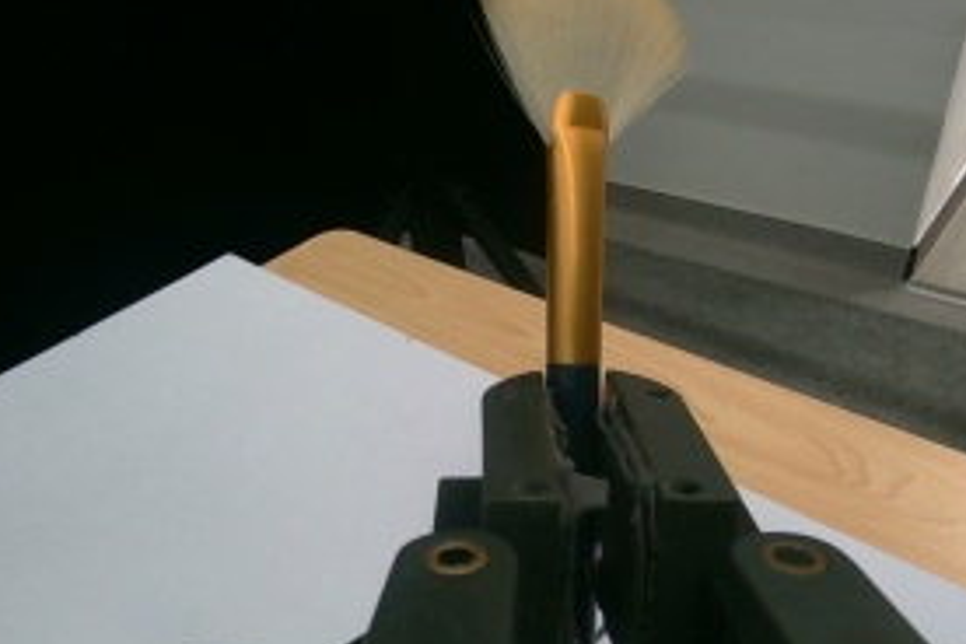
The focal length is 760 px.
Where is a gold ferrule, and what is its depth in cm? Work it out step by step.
Location: (579, 124)
Opposite edges: (572, 362), (579, 93)
Size in pixels = √((579 - 572)² + (362 - 93)²) = 269 px
Real size ≈ 3.4 cm
Depth = focal length · real size / size in pixels = 760 · 3.4 / 269 = 9.6 cm
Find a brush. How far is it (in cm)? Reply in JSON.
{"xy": [589, 40], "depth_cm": 9.7}
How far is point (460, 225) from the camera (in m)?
1.515
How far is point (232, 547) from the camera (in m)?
0.352
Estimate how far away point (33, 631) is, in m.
0.327
